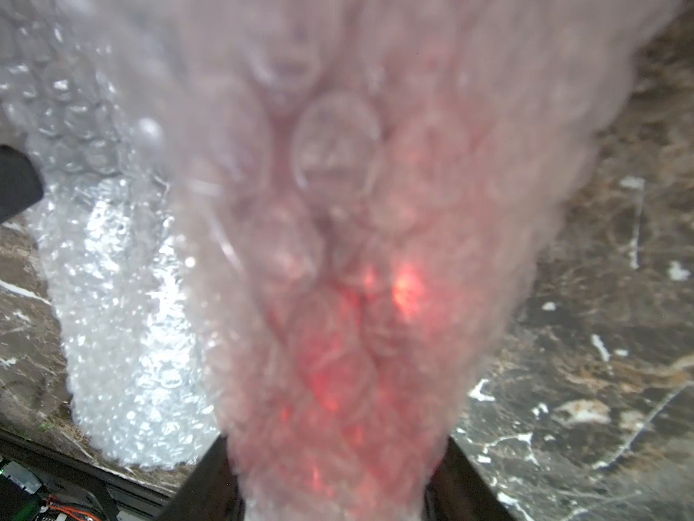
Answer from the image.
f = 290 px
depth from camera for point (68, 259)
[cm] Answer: 13.1
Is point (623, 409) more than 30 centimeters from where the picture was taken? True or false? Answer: False
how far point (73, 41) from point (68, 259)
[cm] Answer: 9.1
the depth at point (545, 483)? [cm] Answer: 12.6
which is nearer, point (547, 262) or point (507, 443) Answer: point (547, 262)
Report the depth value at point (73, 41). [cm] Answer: 8.4
